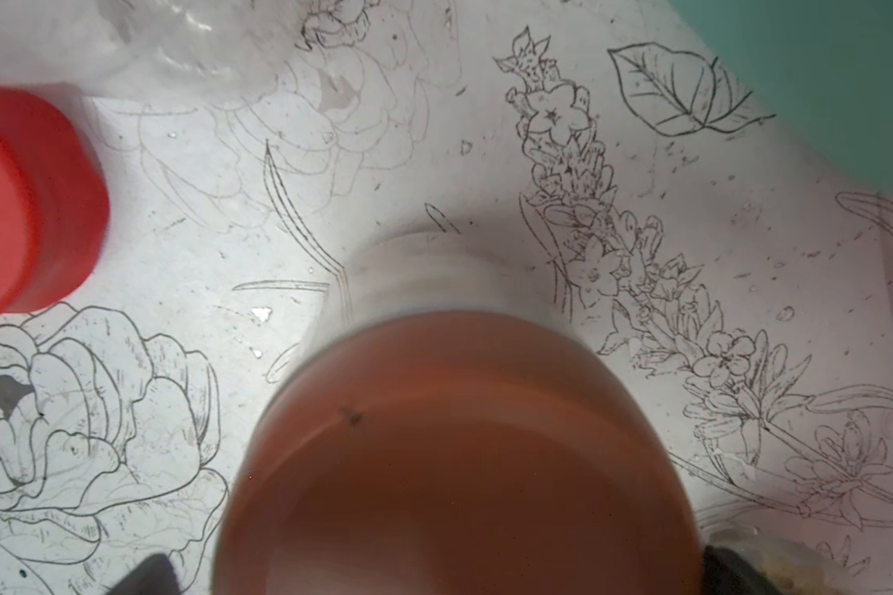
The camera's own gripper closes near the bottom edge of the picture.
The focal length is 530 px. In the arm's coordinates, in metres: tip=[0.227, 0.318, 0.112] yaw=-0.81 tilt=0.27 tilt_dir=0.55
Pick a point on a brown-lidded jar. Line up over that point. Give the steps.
Brown-lidded jar: at (456, 542)
Where the gripper would land: (441, 586)
Offset right in the picture ~ 0.001 m
Offset up in the picture ~ 0.014 m
Picture right, in the arm's axes = (cos(yaw), sin(yaw)) = (cos(-0.81), sin(-0.81)) = (0.689, -0.724)
Picture up, in the arm's axes = (-sin(yaw), cos(yaw)) = (0.724, 0.689)
Move = offset right * picture right + offset up * picture up = 0.001 * (0.689, -0.724) + 0.014 * (0.724, 0.689) = (0.011, 0.009) m
Goal = tip + move = (0.227, 0.318) + (0.011, 0.009) = (0.238, 0.327) m
Length of the move = sqrt(0.011**2 + 0.009**2) = 0.014 m
Lined up to begin with (within 0.02 m)? 0.014 < 0.02, so yes
